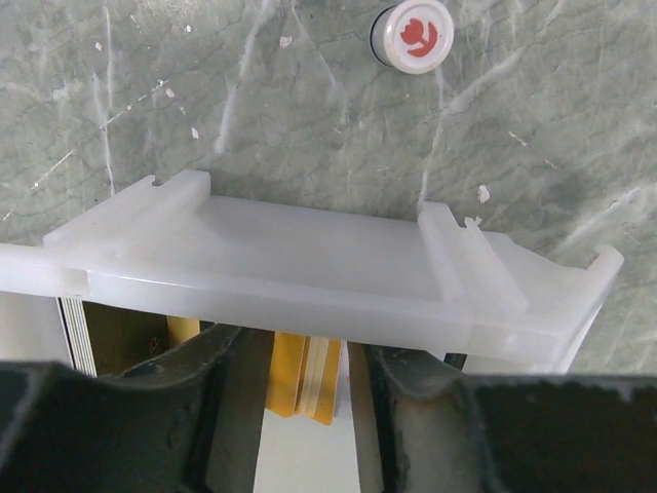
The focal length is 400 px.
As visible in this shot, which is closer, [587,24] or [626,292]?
[587,24]

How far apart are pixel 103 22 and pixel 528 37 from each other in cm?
14.2

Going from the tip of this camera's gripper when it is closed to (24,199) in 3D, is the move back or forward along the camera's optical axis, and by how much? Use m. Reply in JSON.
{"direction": "forward", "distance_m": 0.018}

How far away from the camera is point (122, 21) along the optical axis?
5.32 inches

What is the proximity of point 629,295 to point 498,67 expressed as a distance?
110 mm

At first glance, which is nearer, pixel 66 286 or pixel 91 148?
pixel 66 286

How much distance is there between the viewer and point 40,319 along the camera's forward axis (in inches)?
4.66

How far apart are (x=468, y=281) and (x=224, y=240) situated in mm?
68

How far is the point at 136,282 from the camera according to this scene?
3.33 inches

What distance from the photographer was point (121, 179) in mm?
160

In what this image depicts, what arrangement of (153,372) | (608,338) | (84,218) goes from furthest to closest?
(608,338) → (84,218) → (153,372)

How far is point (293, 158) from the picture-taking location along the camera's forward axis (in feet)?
0.497

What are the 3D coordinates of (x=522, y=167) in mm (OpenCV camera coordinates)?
(71, -30, 146)

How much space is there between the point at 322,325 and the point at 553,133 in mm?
112

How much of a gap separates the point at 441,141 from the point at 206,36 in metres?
0.089

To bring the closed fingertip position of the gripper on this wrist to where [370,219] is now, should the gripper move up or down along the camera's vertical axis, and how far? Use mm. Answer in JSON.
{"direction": "up", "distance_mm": 30}

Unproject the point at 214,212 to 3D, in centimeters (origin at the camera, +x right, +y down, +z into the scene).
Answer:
(-3.9, -1.3, 14.0)

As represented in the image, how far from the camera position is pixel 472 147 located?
145mm

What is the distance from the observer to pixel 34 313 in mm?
117

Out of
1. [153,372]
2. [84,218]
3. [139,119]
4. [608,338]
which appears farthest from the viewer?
[608,338]

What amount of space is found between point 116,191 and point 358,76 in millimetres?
106

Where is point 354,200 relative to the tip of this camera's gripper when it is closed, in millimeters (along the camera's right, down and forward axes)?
(9, -38, 7)

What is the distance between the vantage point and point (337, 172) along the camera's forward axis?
0.152m

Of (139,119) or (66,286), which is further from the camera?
(139,119)

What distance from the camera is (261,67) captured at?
0.138 meters

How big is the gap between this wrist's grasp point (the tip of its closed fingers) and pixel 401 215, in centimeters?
4.3

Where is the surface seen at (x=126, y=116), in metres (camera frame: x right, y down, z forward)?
(-0.075, -0.050, 0.149)
